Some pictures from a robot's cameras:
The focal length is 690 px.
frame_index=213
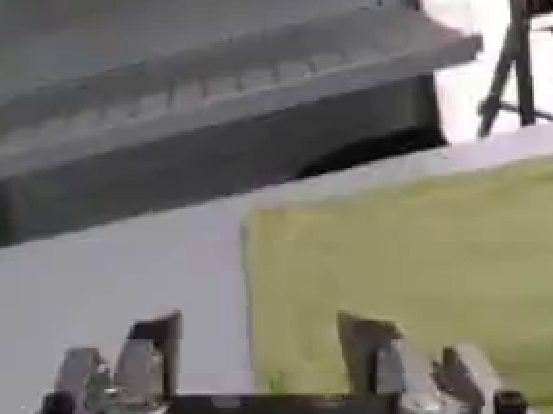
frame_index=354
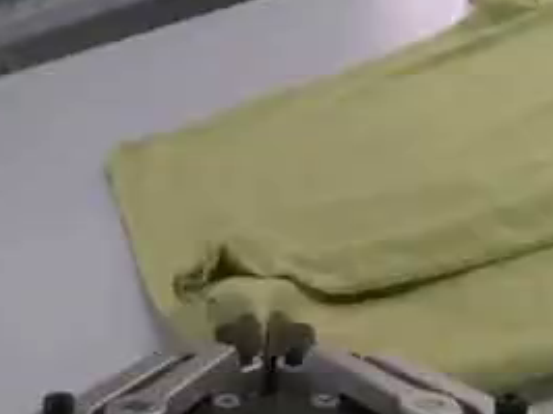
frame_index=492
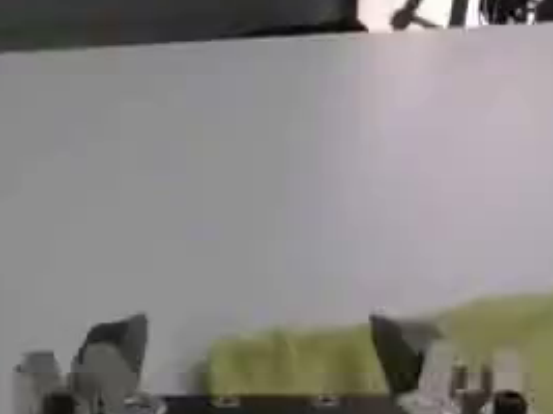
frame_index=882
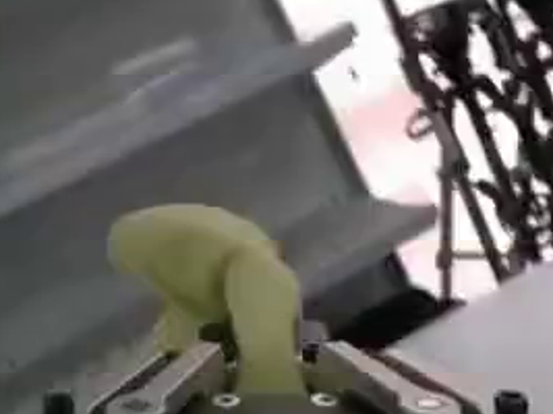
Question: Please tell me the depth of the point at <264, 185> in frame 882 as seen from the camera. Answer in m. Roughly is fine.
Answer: 1.5 metres or so.

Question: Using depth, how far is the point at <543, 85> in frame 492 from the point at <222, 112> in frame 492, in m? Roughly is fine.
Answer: About 0.2 metres apart.

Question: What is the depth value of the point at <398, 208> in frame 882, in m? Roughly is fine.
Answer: Roughly 1.3 metres from the viewpoint.

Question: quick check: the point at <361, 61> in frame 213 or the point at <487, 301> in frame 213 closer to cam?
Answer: Pretty sure it's the point at <487, 301> in frame 213.

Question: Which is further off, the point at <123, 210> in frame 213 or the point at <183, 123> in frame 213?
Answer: The farther one is the point at <123, 210> in frame 213.

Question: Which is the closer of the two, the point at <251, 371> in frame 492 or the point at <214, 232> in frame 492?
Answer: Closer: the point at <251, 371> in frame 492

